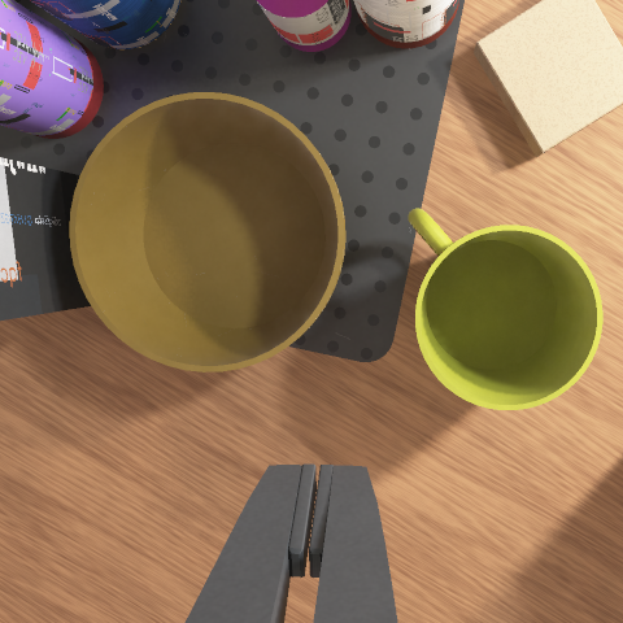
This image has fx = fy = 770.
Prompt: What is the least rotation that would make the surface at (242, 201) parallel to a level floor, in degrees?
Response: roughly 0 deg

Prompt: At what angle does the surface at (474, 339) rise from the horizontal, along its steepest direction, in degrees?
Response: roughly 0 deg

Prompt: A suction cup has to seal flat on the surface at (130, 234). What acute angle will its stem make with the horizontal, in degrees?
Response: roughly 22 deg

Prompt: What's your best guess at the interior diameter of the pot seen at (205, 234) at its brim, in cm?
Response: roughly 14 centimeters

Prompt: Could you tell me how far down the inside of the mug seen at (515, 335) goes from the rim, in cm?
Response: roughly 10 centimeters

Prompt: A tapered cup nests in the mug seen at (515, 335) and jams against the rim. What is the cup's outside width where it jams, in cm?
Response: roughly 9 centimeters

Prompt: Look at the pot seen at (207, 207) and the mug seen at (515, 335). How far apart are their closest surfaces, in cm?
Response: roughly 3 centimeters

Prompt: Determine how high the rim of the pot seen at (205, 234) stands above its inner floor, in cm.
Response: roughly 6 centimeters

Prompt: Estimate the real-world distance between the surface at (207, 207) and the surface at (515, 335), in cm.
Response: roughly 21 centimeters

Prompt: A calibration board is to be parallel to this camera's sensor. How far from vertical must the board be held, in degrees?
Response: roughly 81 deg

